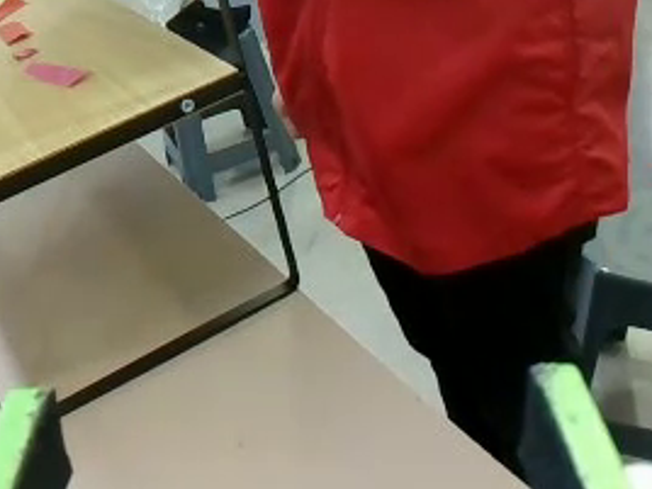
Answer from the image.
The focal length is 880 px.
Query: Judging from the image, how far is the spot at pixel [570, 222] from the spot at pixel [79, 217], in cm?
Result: 39.1
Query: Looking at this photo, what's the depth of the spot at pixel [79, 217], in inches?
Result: 27.6
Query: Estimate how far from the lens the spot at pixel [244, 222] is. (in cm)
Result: 227.2
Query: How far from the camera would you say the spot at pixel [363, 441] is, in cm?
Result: 46.1
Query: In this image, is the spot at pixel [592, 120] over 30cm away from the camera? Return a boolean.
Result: True
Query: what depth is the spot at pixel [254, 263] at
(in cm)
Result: 61.0
